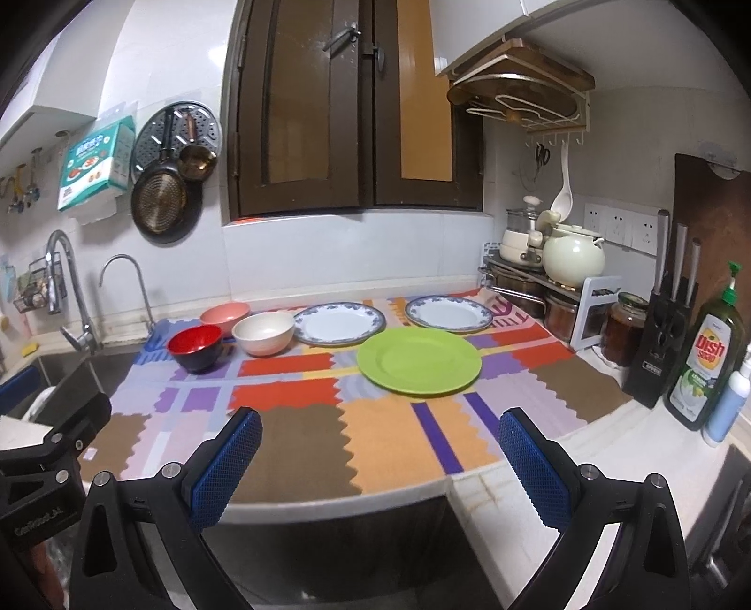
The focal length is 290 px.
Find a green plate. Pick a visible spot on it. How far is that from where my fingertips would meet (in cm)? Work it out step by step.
Where the fingertips would meet: pixel (382, 402), depth: about 12.9 cm
Green plate: pixel (408, 361), depth: about 50.7 cm
Ahead = object depth - fingertip depth = 50.7 - 12.9 = 37.8 cm
Right of the fingertips: about 4.8 cm
Down from the fingertips: about 3.1 cm
Total distance = sqrt(ahead^2 + right^2 + down^2) = sqrt(37.8^2 + 4.8^2 + 3.1^2) = 38.2 cm
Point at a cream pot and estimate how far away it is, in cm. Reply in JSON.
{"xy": [572, 253], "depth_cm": 47.9}
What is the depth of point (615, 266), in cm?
53.0
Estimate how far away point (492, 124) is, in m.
0.673
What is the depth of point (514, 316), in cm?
69.1
